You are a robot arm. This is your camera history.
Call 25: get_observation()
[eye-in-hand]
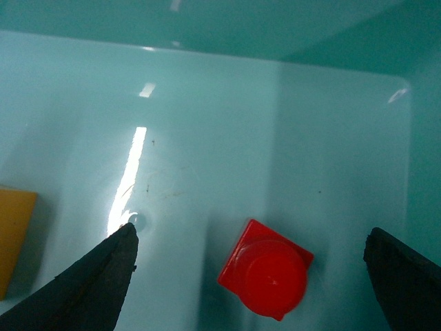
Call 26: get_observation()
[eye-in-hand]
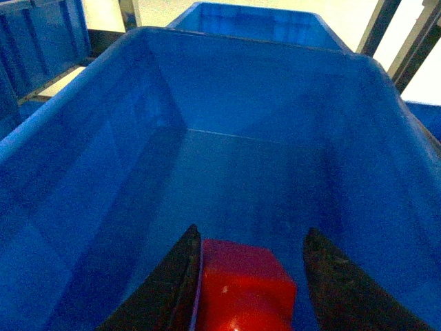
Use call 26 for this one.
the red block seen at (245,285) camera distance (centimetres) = 8
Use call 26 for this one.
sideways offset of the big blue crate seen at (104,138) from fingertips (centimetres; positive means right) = -14
